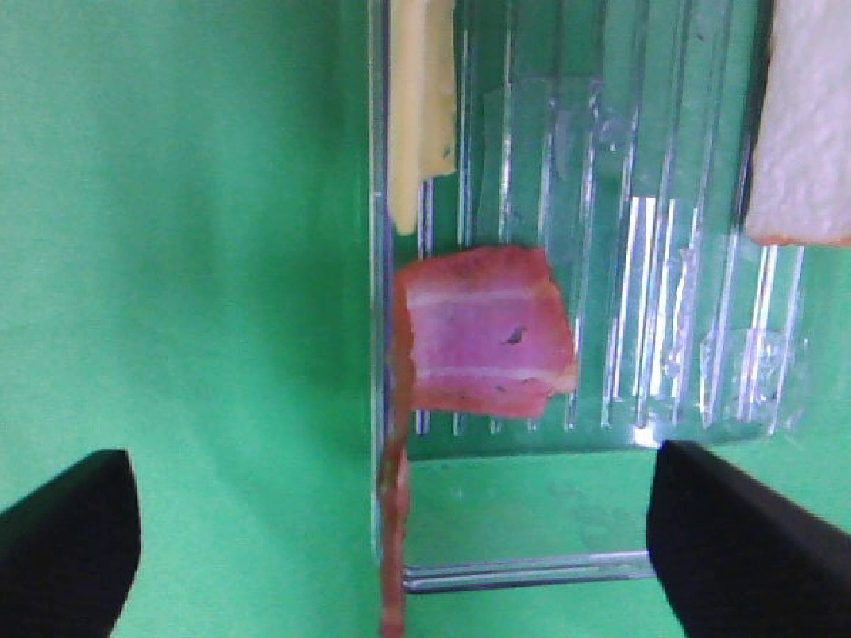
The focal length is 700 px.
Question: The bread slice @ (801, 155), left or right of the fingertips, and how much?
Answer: It comes to 10.1 centimeters right.

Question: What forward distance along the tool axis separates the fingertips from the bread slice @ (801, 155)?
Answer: Approx. 7.2 centimeters.

